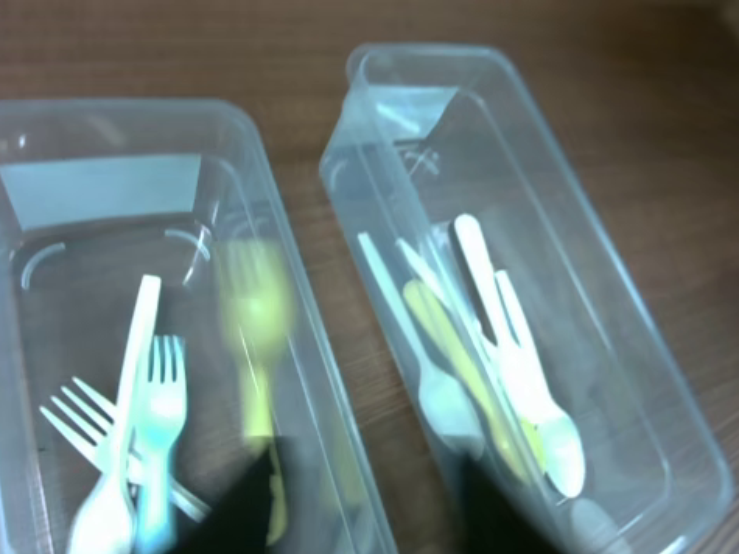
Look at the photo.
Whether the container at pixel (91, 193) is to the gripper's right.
nope
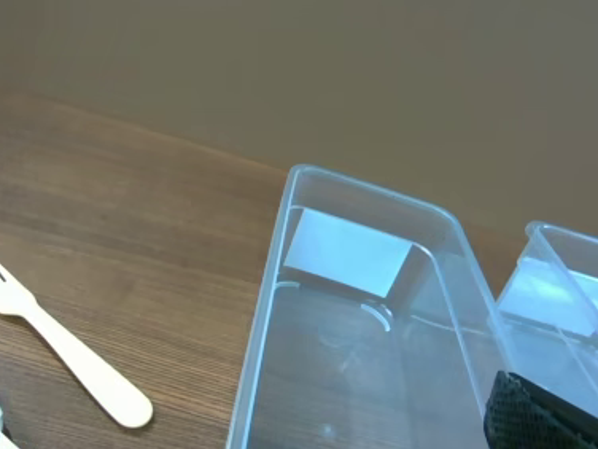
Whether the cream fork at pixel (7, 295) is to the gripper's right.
nope
